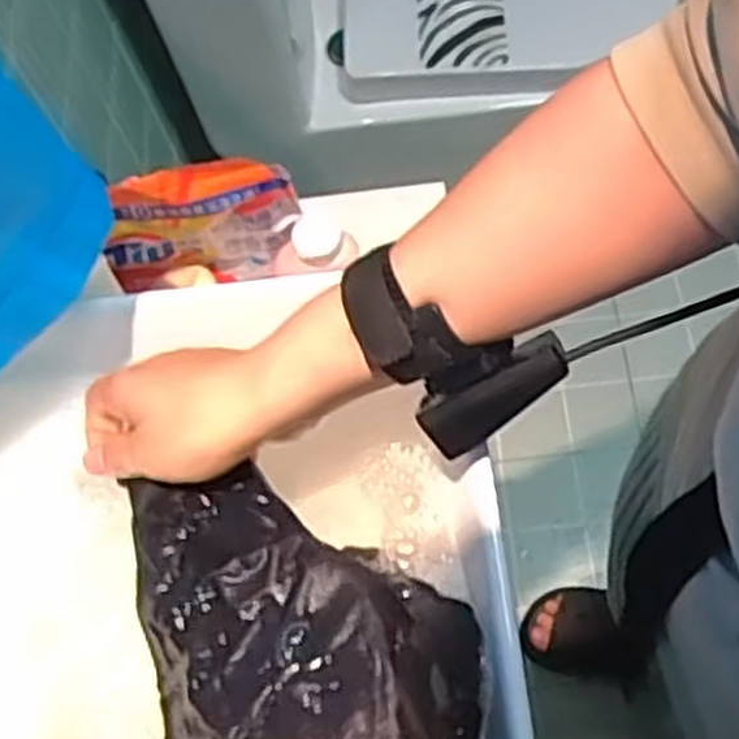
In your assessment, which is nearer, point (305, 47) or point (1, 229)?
point (1, 229)

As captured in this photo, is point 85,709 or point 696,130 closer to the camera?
point 696,130

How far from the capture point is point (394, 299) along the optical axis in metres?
0.382

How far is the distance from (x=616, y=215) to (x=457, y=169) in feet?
2.889

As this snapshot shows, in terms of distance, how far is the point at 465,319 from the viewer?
1.244ft

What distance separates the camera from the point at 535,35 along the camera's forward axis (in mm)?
1113

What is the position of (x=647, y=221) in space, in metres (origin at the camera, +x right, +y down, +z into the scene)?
(0.103, -0.055, 0.350)

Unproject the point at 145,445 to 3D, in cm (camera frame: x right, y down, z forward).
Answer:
(-9.9, 3.3, 43.9)

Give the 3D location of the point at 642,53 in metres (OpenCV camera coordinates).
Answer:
(0.098, -0.114, 0.338)

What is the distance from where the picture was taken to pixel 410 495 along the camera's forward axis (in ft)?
1.632

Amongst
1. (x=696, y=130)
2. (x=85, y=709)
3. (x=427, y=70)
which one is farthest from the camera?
(x=427, y=70)

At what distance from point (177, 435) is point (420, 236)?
140 mm

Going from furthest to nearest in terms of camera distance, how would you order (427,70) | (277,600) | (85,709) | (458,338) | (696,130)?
(427,70)
(85,709)
(277,600)
(458,338)
(696,130)

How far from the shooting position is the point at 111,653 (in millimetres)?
490

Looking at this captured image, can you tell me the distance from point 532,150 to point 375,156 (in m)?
0.862

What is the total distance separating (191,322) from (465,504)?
0.174 metres

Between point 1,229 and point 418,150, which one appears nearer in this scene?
point 1,229

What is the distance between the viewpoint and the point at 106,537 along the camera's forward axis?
502 millimetres

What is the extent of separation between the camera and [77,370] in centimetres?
54.5

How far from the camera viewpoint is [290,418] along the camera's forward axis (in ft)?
1.355

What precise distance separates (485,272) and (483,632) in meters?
0.179

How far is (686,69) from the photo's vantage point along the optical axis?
12.71 inches

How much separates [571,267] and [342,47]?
0.934 m
